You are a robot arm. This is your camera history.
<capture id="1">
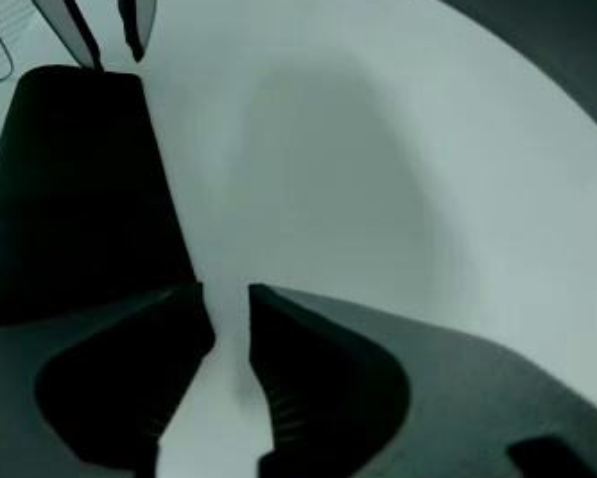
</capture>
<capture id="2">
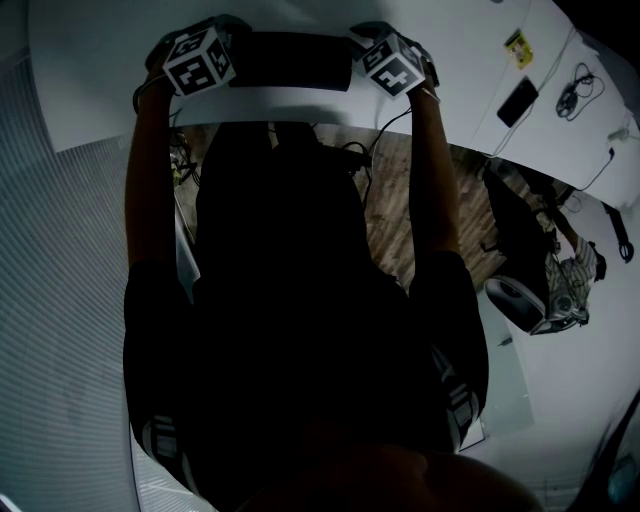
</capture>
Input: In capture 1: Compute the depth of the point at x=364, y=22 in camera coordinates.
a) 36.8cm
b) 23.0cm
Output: b)
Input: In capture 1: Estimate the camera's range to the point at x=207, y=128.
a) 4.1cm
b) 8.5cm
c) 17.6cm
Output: c)
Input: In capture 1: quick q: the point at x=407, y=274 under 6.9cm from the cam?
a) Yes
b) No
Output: b)
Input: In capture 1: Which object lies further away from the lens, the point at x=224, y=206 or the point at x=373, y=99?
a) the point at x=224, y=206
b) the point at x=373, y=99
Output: b)
